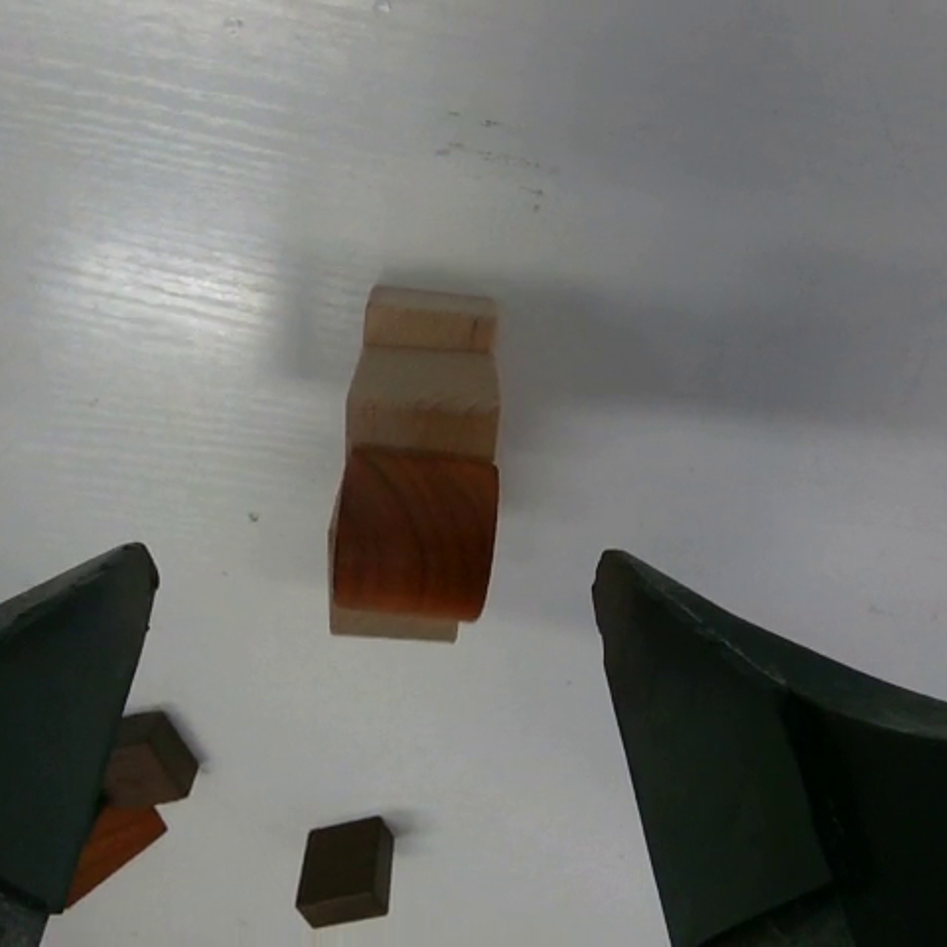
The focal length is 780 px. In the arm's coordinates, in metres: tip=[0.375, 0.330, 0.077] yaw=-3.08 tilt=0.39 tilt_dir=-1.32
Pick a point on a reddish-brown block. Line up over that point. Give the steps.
Reddish-brown block: pixel (417, 533)
Spot straight below the gripper: (371, 564)
Error right in the image ~ 0.008 m
Error up in the image ~ 0.005 m
Image right, in the arm's axes = (cos(yaw), sin(yaw)) = (cos(-3.08), sin(-3.08)) = (-0.998, -0.062)
Image up, in the arm's axes = (-sin(yaw), cos(yaw)) = (0.062, -0.998)
Move = error right * image right + error up * image up = 0.008 * (-0.998, -0.062) + 0.005 * (0.062, -0.998) = (-0.008, -0.005) m
Goal = tip + move = (0.375, 0.330) + (-0.008, -0.005) = (0.367, 0.325) m
Distance to move = sqrt((-0.008)**2 + (-0.005)**2) = 0.009 m
Lined up before the move (within 0.02 m)? 0.009 < 0.02, so yes
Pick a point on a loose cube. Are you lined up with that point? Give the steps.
Loose cube: pixel (346, 873)
Spot straight below the gripper: (371, 564)
Error right in the image ~ -0.019 m
Error up in the image ~ -0.162 m
Image right, in the arm's axes = (cos(yaw), sin(yaw)) = (cos(-3.08), sin(-3.08)) = (-0.998, -0.062)
Image up, in the arm's axes = (-sin(yaw), cos(yaw)) = (0.062, -0.998)
Move = error right * image right + error up * image up = -0.019 * (-0.998, -0.062) + (-0.162) * (0.062, -0.998) = (0.009, 0.163) m
Goal = tip + move = (0.375, 0.330) + (0.009, 0.163) = (0.384, 0.493) m
Distance to move = sqrt(0.009**2 + 0.163**2) = 0.163 m
Lined up (within 0.02 m)? 0.163 >= 0.02, so no
